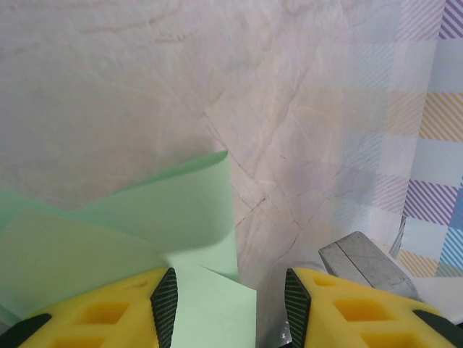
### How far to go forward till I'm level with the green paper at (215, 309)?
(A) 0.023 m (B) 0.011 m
B

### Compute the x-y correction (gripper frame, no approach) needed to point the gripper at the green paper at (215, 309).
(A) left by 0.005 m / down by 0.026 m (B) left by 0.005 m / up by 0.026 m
A

